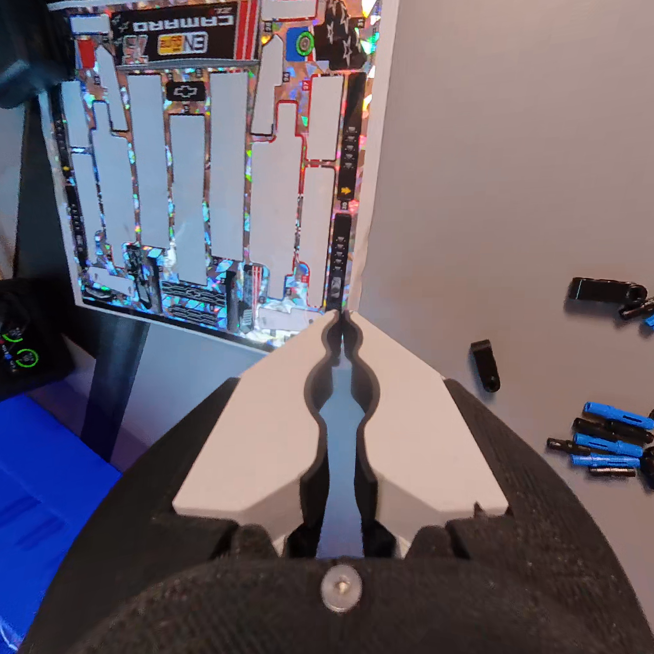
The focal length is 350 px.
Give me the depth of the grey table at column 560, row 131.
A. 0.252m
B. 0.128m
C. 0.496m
B.
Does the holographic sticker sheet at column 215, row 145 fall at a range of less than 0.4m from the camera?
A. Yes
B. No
A.
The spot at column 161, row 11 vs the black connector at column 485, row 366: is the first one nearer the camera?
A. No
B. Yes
A.
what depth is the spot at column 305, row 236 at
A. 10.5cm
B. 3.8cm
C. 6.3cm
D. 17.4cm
D.
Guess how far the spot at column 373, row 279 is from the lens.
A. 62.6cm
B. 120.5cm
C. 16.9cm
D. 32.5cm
C.
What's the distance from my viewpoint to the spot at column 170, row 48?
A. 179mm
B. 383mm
A.
